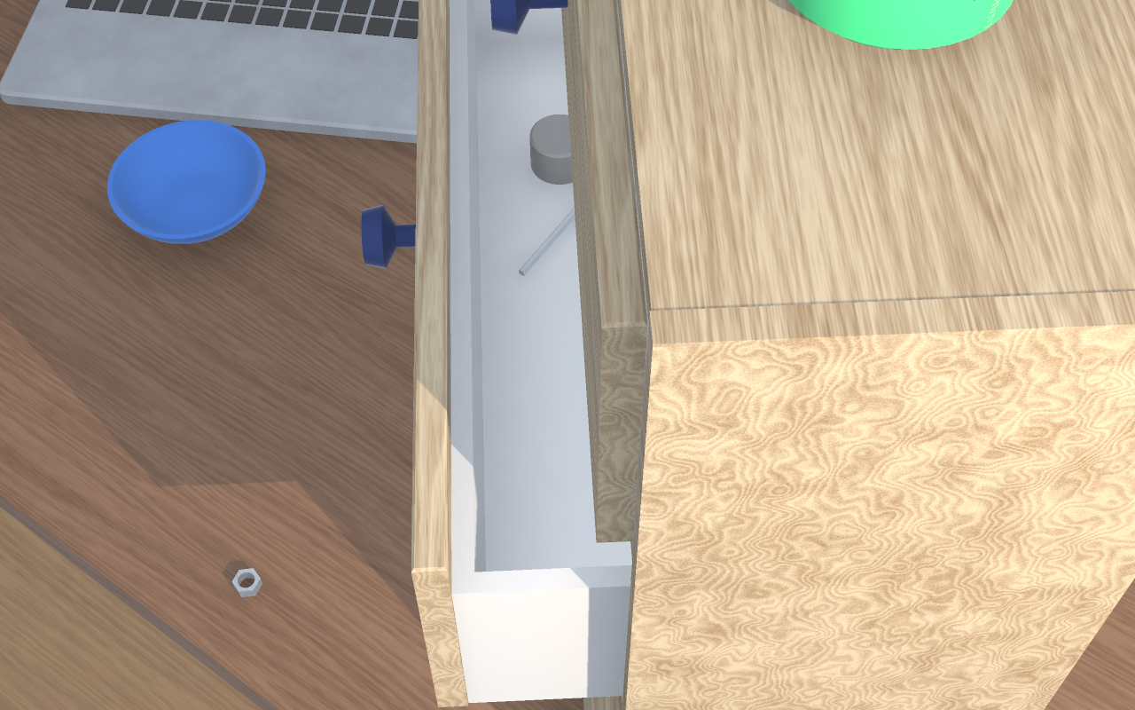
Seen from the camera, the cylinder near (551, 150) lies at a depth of 29 inches.
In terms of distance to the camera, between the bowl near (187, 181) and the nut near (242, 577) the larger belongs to the bowl.
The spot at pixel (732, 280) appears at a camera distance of 15 inches.
